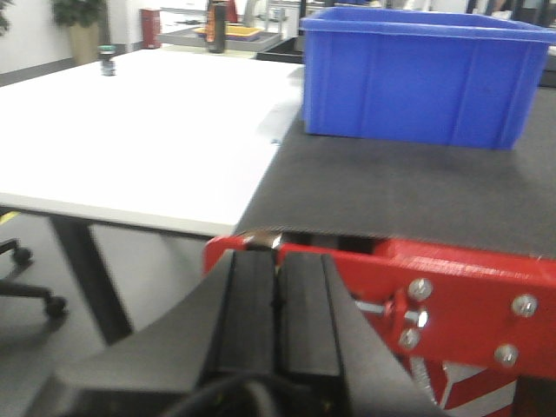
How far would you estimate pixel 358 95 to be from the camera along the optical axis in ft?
2.103

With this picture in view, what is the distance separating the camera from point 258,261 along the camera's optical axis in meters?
0.119

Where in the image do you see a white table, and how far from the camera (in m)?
[147,131], 0.772 m

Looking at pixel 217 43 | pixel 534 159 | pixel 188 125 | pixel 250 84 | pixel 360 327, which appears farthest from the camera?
pixel 217 43

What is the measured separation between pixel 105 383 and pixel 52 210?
564mm

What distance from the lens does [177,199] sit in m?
0.541

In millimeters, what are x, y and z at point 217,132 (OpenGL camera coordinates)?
(-90, 104, -769)

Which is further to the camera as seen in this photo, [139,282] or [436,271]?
[139,282]

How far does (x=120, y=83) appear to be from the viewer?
1093 mm

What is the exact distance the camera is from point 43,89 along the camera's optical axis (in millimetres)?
1014

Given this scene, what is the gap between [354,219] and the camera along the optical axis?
444 mm

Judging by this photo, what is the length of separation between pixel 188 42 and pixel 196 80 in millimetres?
629

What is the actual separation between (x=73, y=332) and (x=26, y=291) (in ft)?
0.740

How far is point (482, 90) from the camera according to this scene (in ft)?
1.999

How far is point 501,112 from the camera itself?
2.030 ft

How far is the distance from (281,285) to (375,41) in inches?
22.07

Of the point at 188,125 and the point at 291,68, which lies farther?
the point at 291,68

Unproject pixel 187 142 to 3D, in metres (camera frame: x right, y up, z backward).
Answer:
(-0.136, 0.082, -0.729)
